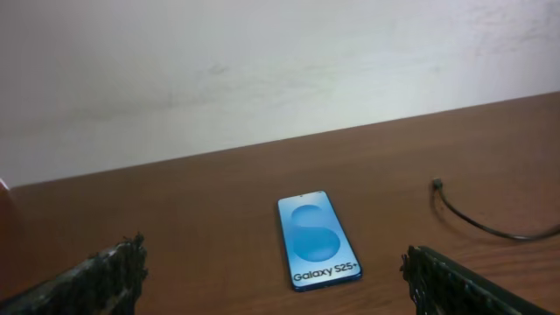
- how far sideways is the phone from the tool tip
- Right 4.9 cm
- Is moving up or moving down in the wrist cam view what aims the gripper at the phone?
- Down
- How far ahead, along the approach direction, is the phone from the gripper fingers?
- 16.2 cm
